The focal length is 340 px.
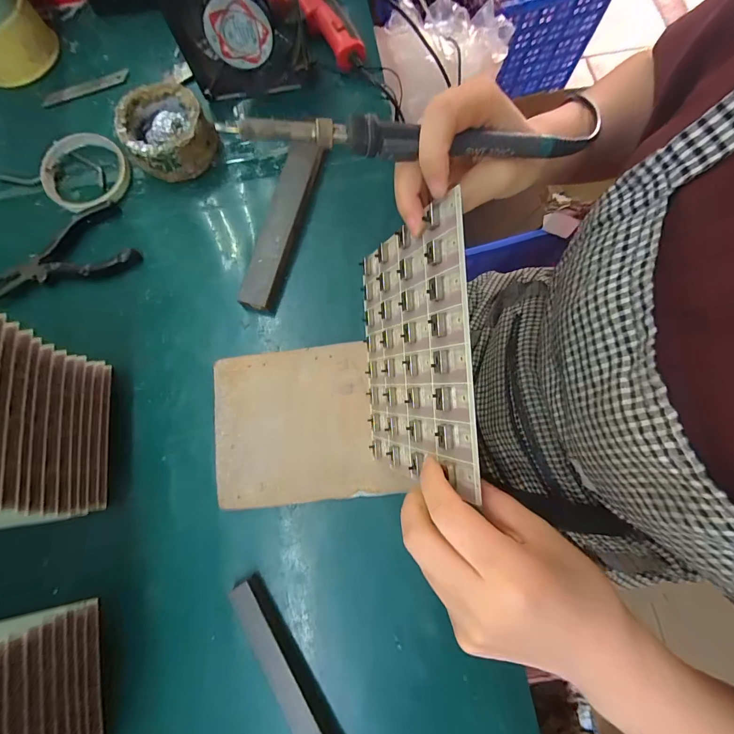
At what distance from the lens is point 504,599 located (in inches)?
5.79

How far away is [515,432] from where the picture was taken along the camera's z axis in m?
0.337

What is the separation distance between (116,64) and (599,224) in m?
0.530

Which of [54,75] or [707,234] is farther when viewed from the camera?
[54,75]

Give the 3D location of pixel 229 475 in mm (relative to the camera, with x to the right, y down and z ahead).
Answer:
(-116, 91, 290)

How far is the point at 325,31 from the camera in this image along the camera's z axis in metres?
0.379

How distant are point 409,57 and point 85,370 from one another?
0.671 metres

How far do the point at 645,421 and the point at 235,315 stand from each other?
318 millimetres

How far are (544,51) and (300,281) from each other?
3.646 feet

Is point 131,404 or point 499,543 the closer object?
point 499,543

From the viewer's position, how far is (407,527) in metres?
0.178

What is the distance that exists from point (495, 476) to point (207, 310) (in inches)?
13.17

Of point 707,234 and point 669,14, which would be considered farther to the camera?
point 669,14

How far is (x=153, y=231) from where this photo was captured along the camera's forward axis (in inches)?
13.91

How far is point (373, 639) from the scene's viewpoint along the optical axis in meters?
0.270

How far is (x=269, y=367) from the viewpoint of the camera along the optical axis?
1.015 ft

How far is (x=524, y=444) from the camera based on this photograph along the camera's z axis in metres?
0.332

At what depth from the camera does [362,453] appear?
0.953 ft

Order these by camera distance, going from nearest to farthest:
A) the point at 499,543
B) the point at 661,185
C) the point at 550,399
the point at 499,543, the point at 661,185, the point at 550,399

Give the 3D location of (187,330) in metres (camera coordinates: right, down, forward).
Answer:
(-0.172, -0.035, 0.331)

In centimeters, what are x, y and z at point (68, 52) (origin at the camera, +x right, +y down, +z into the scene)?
(-34.4, -36.2, 39.7)

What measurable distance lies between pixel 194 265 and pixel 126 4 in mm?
346

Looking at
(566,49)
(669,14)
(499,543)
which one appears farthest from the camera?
(669,14)
